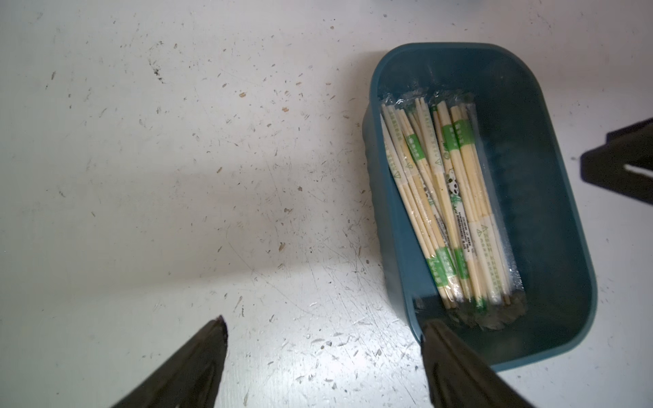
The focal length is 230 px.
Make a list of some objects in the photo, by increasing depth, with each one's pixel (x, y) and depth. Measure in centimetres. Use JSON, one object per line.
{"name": "teal plastic basket", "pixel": [538, 208], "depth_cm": 21.4}
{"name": "wrapped disposable chopsticks", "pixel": [437, 168], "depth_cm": 24.0}

